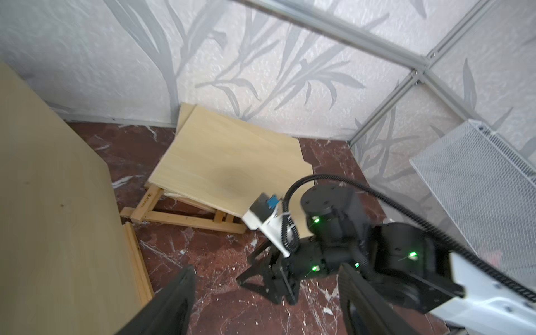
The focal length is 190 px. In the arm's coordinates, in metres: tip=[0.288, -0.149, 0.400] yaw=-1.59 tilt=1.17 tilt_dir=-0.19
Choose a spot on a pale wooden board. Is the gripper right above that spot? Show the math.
Pale wooden board: at (220, 164)
Spot straight below the gripper: (194, 312)
Error right in the picture ≈ -0.009 m (measured parallel to the ground, though from here the point appears right of the landing spot)
Error up in the picture ≈ 0.297 m
Picture right, in the arm's axes = (cos(yaw), sin(yaw)) = (cos(-1.59), sin(-1.59)) = (-0.019, -1.000)
Picture up, in the arm's axes = (-sin(yaw), cos(yaw)) = (1.000, -0.019)
Move = error right × picture right + error up × picture up = -0.009 × (-0.019, -1.000) + 0.297 × (1.000, -0.019) = (0.297, 0.003) m
Goal = tip + move = (0.288, -0.149) + (0.297, 0.003) = (0.585, -0.146) m
Distance to move = √(0.297² + 0.003²) = 0.297 m
Lined up (within 0.02 m)? 0.297 ≥ 0.02, so no
